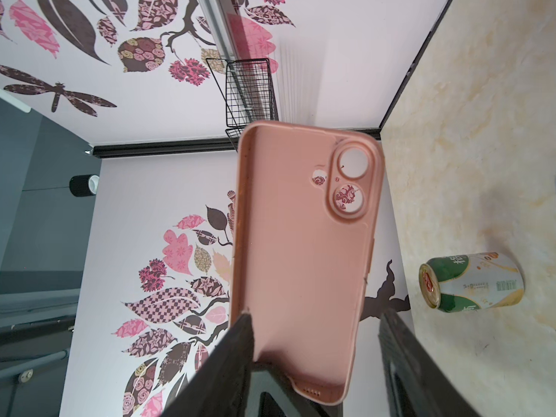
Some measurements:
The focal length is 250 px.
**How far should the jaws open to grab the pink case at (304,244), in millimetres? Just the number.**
75

